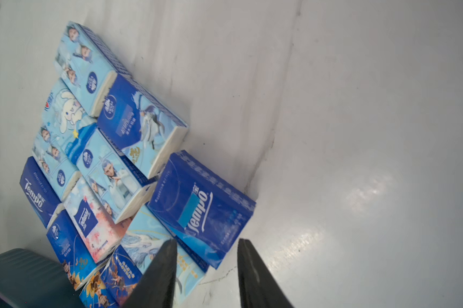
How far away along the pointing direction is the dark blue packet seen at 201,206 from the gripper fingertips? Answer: 1.4 in
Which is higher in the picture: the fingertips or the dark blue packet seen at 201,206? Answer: the dark blue packet seen at 201,206
